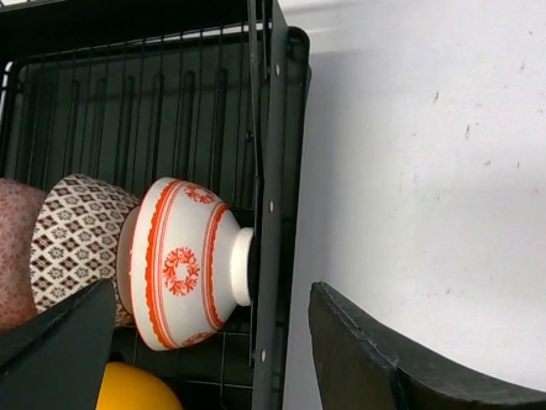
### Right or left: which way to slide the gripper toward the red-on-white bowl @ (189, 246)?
left

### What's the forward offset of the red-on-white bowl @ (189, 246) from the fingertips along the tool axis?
8.9 centimetres

